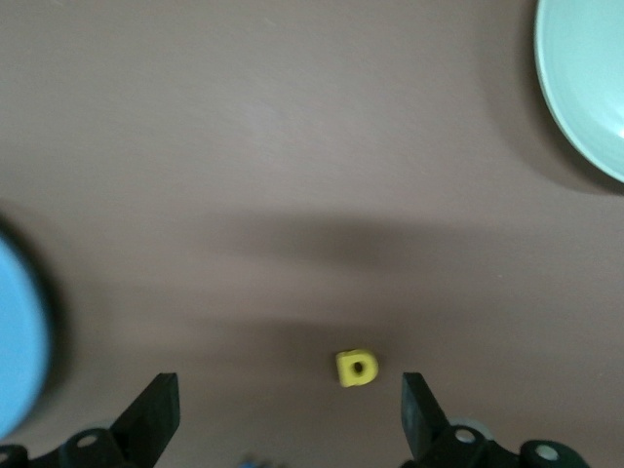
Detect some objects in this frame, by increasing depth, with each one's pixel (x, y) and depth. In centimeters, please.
1. blue plate: [579, 44]; 23.0 cm
2. small blue object: [24, 330]; 27.0 cm
3. yellow plastic piece: [356, 367]; 27.8 cm

